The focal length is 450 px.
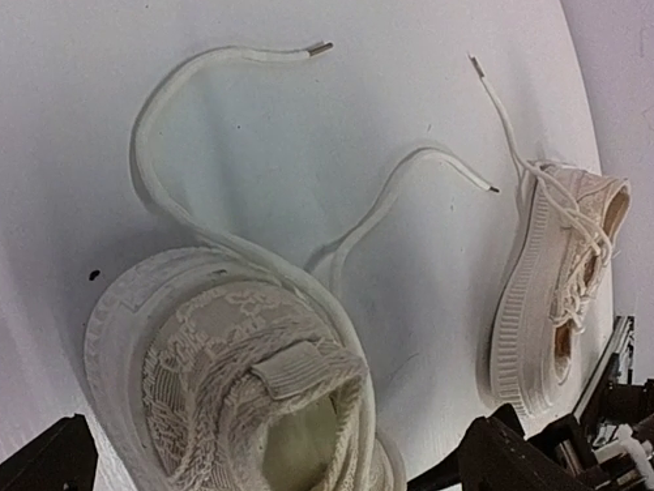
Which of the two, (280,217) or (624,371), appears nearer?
(280,217)

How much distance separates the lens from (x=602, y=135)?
2.034ft

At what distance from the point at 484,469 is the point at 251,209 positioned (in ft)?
0.444

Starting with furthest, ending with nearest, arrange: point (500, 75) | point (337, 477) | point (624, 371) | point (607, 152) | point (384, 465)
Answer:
point (624, 371) > point (607, 152) > point (500, 75) > point (384, 465) > point (337, 477)

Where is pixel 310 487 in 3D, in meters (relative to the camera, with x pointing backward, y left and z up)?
(-0.114, 0.003, -0.069)

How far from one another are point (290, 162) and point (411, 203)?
0.091 m

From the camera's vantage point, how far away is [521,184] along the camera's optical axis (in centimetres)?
37.4

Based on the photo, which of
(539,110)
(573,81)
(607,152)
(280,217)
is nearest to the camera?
(280,217)

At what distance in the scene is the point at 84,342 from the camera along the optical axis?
137mm

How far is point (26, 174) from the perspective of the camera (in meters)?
0.124

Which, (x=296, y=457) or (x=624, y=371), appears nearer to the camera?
(x=296, y=457)

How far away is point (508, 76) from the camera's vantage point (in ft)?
1.230

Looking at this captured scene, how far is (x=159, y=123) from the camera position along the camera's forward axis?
15.8 cm

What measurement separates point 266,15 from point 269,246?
11.1 cm

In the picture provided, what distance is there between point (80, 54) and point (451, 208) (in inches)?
9.30

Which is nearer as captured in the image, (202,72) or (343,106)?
(202,72)

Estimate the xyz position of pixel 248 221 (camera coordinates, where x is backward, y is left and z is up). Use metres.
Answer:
(-0.185, 0.033, 0.010)

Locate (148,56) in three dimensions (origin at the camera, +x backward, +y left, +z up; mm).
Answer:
(-154, 69, 74)

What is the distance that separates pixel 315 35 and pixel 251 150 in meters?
0.078

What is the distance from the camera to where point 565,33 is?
551 millimetres

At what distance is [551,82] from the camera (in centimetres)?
46.5

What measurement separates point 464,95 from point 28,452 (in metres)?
0.330

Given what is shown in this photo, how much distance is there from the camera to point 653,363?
0.646m
